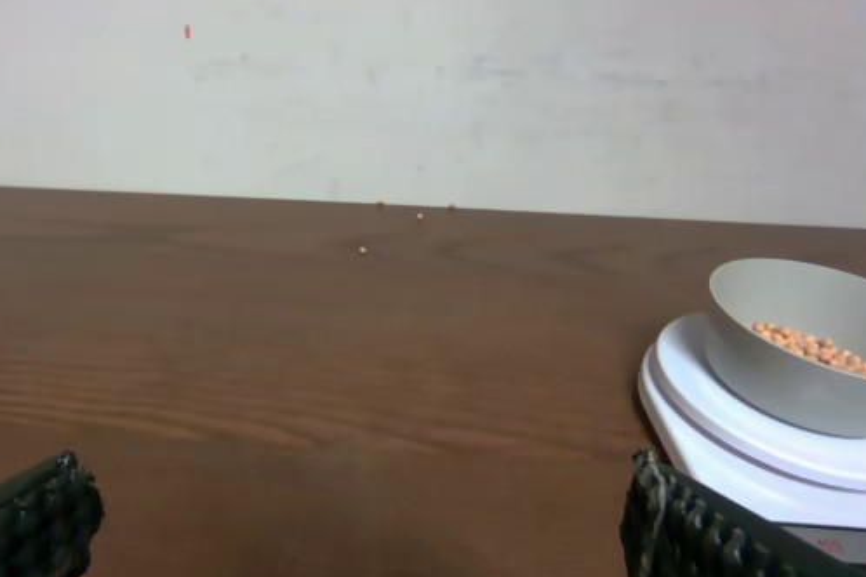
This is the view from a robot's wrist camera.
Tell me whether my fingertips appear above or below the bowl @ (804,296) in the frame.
below
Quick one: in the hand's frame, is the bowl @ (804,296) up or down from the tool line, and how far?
3.1 in down
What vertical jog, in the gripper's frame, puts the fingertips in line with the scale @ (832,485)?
5.1 in down
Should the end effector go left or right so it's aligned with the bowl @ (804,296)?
right
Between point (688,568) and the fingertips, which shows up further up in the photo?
the fingertips
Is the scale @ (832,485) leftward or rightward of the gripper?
right
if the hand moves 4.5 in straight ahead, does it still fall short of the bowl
yes
